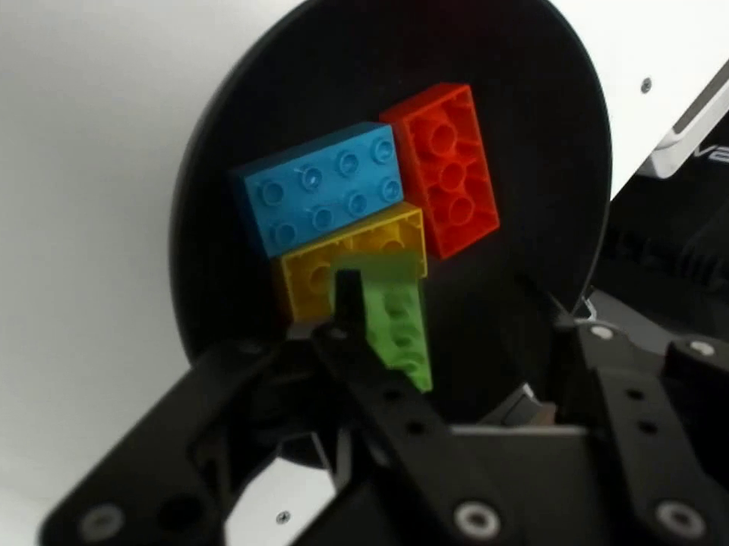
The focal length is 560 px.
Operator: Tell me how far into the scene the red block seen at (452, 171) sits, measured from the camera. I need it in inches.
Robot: 7.9 inches
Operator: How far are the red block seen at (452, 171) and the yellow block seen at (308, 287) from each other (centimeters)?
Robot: 6.7 centimeters
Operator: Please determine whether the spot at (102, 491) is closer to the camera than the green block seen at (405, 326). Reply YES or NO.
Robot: YES
